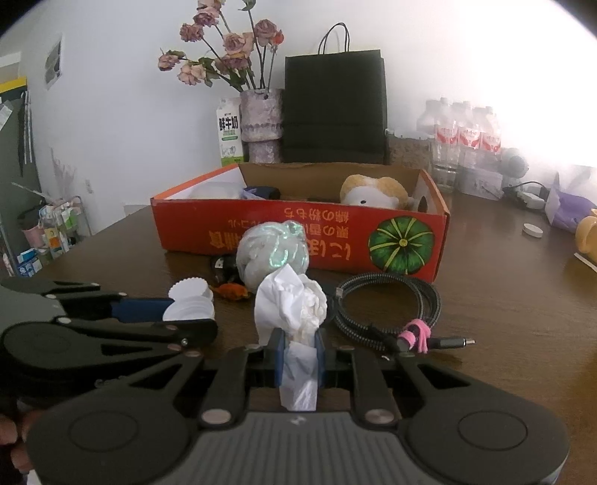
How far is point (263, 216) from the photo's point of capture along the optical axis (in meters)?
0.259

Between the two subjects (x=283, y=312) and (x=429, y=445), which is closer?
(x=429, y=445)

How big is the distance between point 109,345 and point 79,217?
1920mm

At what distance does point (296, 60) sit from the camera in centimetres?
55.4

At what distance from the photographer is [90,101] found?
95.1 cm

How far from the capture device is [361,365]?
84mm

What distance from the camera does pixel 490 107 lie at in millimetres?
487

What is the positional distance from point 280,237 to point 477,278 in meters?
0.209

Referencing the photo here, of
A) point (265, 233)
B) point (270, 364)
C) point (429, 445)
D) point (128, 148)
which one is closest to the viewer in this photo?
point (429, 445)

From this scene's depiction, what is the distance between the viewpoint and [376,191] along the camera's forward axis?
0.343 m

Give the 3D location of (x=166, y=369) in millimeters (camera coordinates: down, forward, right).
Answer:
(32, 76, -42)

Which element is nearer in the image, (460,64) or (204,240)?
(204,240)

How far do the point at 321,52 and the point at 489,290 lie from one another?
73.5 centimetres

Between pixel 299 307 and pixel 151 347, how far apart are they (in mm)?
77

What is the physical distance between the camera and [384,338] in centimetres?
16.0

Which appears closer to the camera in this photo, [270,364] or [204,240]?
[270,364]

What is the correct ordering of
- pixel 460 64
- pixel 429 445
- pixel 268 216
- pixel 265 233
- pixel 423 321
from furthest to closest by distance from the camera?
pixel 460 64 → pixel 268 216 → pixel 265 233 → pixel 423 321 → pixel 429 445

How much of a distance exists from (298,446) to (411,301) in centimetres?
20.7

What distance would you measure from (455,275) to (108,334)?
0.296 metres

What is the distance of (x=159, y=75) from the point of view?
79.1 cm

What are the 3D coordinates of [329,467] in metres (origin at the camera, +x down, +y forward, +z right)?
(0.036, 0.041, 0.005)

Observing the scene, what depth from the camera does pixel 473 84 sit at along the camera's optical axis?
1.605 feet

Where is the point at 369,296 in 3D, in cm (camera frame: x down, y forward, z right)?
(2.4, 23.8, 6.1)
